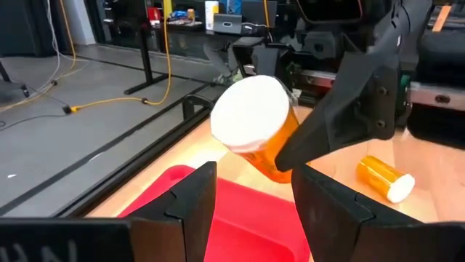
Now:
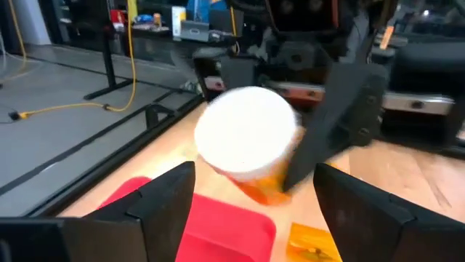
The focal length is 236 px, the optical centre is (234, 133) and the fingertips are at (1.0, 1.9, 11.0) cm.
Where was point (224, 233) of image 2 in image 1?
[261, 223]
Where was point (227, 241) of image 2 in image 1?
[264, 231]
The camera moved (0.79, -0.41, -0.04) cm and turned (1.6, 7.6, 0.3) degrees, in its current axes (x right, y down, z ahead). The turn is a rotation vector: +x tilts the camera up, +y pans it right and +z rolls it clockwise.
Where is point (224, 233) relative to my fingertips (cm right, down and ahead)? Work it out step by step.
Same point in image 1: (261, 223)
Lens distortion: small
Without the rotation = (261, 223) rotated by (-1.6, -7.6, -0.3) degrees = (230, 230)
Parallax in x = 230 − 224 = 6 px, too small to triangulate
Depth ≈ 28.4 cm
Right of the camera = (x − centre x) × depth / focal length = (224 − 234) × 28.4 / 236 = -1.2 cm
Down from the camera = (y − centre y) × depth / focal length = (233 − 133) × 28.4 / 236 = 12.0 cm
Offset = (right, down, depth) − fingertips = (-1.2, 12.0, 28.4) − (1.0, 1.9, 11.0) = (-2.2, 10.1, 17.4) cm
Between the fingers? no
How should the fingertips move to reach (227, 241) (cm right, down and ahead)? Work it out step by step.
Same point in image 1: (264, 231)
Lens distortion: small
Without the rotation = (264, 231) rotated by (-1.6, -7.6, -0.3) degrees = (233, 238)
Parallax in x = 233 − 227 = 6 px, too small to triangulate
Depth ≈ 28.9 cm
Right of the camera ≈ -0.8 cm
Down from the camera ≈ 13.4 cm
Offset = (right, down, depth) − fingertips = (-0.8, 13.4, 28.9) − (1.0, 1.9, 11.0) = (-1.8, 11.5, 17.9) cm
Between the fingers? no
